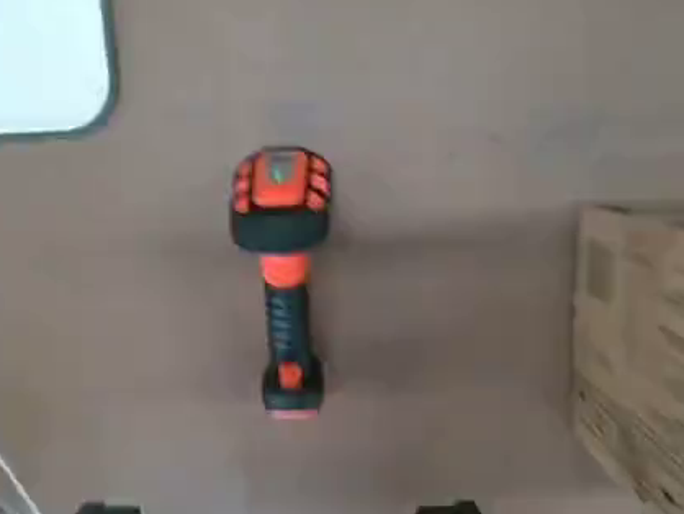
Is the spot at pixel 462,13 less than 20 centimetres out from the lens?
No.
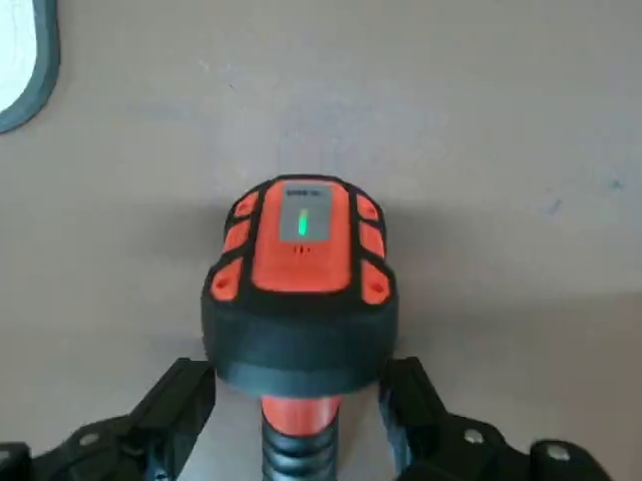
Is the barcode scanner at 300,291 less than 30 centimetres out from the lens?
Yes.
